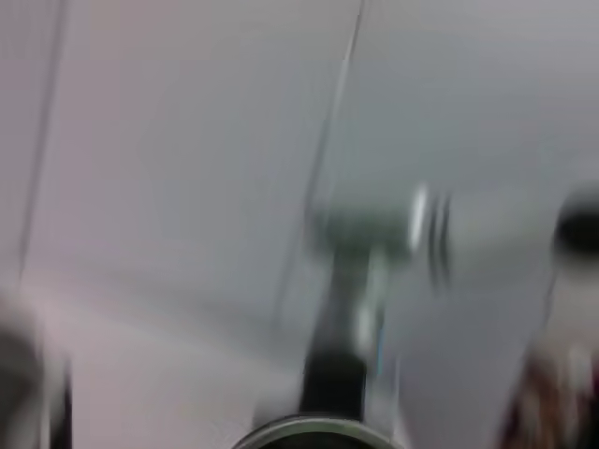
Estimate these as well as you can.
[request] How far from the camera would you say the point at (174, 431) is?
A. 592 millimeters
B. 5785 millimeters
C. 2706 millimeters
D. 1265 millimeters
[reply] A
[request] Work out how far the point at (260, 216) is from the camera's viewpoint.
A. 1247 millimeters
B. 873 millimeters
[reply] B
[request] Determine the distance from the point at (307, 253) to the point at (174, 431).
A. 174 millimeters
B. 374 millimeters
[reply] B
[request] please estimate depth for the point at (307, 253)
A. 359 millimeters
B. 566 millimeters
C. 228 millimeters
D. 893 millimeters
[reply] D
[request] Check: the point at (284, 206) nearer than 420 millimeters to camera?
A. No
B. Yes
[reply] A
